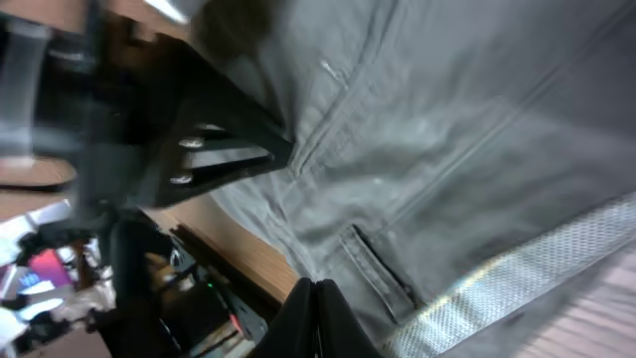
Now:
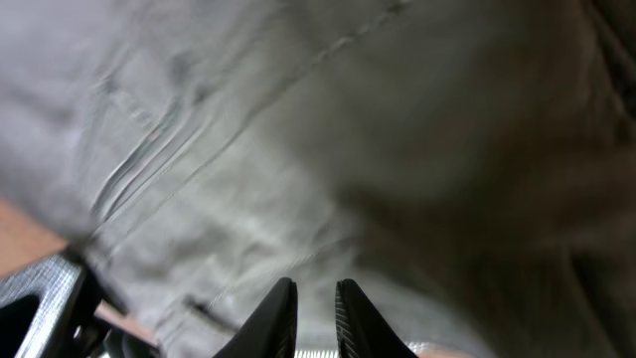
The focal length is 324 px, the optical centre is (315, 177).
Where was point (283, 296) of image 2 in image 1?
on the gripper
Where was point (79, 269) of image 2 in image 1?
moved
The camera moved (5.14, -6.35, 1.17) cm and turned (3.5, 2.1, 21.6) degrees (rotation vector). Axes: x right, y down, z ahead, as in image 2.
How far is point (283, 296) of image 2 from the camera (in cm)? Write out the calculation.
Same point in image 1: it moves with the camera, so can't triangulate
Depth: about 7.9 cm
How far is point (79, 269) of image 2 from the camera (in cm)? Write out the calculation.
Same point in image 1: it moved, so can't triangulate
Depth: about 14.5 cm
